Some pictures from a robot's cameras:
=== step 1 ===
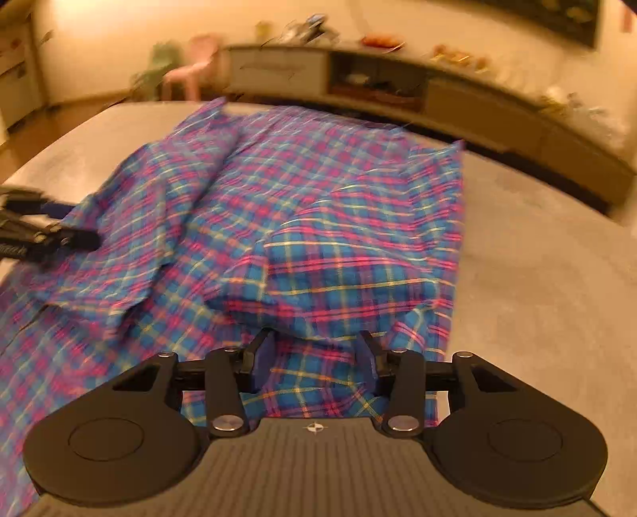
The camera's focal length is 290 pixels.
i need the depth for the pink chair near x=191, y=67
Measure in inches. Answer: It's roughly 72.3 inches from the lens.
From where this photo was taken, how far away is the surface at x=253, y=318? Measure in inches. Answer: The camera is 6.6 inches from the surface at x=253, y=318.
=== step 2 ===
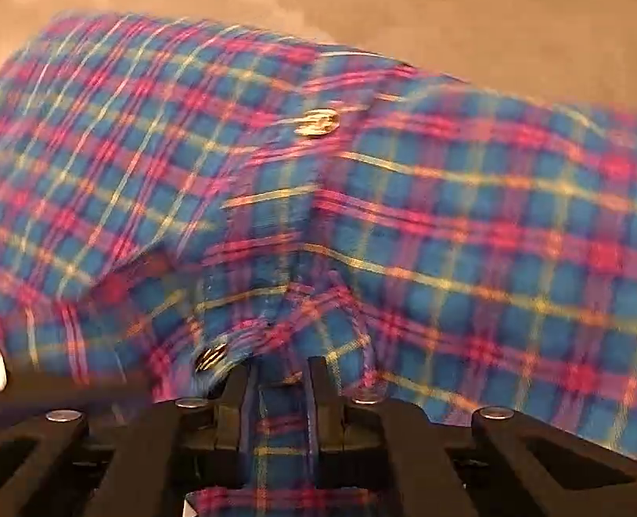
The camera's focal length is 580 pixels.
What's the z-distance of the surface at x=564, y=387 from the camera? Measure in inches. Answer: I'd say 6.9 inches.
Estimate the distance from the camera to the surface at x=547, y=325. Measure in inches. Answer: Depth: 7.1 inches.
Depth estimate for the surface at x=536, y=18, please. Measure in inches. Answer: It's about 11.0 inches away.
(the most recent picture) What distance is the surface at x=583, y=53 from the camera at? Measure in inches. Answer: Roughly 10.1 inches from the viewpoint.
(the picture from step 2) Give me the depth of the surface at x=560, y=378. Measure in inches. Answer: Around 6.9 inches.
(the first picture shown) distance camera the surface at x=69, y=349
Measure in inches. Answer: Maybe 5.9 inches.
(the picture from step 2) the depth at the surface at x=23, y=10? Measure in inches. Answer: The depth is 17.3 inches.
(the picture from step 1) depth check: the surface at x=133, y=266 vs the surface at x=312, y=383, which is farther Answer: That's the surface at x=133, y=266.
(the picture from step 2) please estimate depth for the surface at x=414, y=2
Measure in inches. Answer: 12.0 inches from the camera.
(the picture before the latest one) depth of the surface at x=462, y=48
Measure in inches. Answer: Looks like 45.8 inches.
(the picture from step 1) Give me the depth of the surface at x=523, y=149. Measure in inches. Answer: 42.4 inches.
